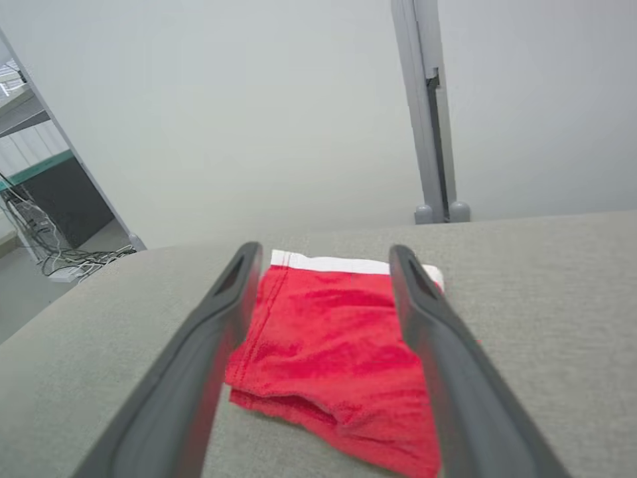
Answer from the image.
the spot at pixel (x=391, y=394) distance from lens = 175mm.
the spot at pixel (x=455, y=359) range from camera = 66mm.
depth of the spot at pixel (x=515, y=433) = 51mm.
